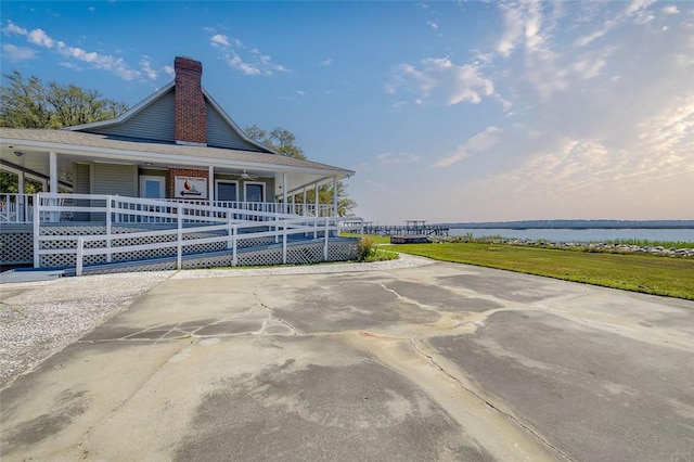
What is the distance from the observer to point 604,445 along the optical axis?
6.84ft

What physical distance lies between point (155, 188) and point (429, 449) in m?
16.2

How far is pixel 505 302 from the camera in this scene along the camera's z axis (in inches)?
239

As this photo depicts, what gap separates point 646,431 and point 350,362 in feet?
7.71

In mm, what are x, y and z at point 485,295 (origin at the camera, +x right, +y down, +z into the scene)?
(2923, 1364, 6613)

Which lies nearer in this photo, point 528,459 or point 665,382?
point 528,459

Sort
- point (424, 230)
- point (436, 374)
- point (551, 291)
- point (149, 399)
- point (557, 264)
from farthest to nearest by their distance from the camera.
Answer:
point (424, 230) > point (557, 264) > point (551, 291) > point (436, 374) > point (149, 399)

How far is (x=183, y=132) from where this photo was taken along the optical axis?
1542 centimetres

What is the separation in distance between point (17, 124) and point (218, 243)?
84.0 feet

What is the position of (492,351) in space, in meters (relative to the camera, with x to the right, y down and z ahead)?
(1.70, 1.41, 3.64)

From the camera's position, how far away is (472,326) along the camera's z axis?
14.9ft

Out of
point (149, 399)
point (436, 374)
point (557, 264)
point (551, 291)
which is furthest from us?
point (557, 264)

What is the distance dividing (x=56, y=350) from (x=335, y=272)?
22.3ft

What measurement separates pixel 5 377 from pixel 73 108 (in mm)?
33441

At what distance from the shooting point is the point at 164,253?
34.8 feet

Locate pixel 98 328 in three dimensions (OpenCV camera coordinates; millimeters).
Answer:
(-3449, 1345, 4336)

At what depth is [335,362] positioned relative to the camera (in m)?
3.29

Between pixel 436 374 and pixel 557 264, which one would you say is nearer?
pixel 436 374

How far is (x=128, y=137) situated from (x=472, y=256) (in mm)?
17533

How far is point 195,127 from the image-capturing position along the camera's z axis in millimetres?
15703

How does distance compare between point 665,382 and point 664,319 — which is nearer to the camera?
point 665,382

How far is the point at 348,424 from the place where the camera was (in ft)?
7.35

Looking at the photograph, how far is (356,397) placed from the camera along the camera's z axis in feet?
8.55
